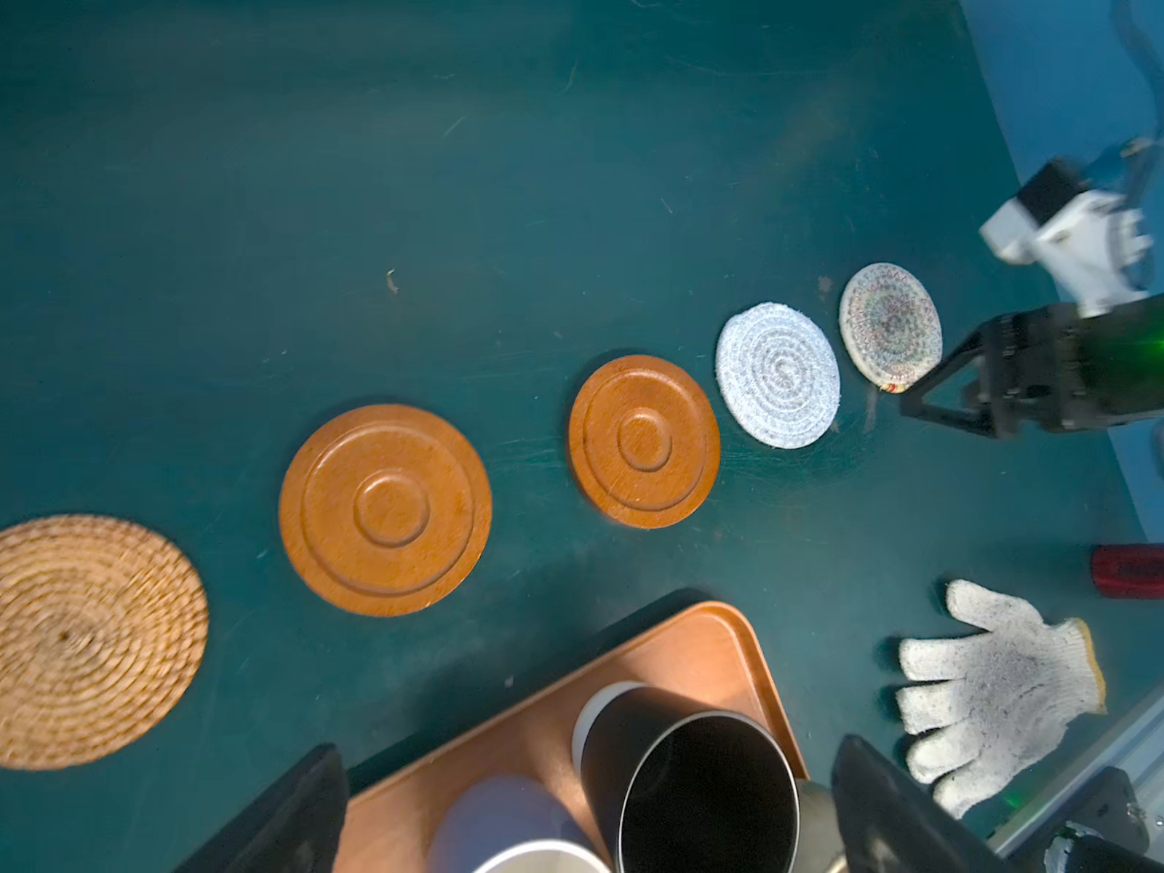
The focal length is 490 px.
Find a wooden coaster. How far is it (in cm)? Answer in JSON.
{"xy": [384, 495], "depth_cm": 27.1}
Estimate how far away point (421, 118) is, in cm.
30.8
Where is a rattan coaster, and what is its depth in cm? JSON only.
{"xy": [59, 644], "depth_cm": 22.3}
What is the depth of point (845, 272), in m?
0.406
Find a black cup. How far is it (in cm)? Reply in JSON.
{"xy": [684, 771], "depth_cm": 28.5}
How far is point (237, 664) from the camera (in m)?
0.247
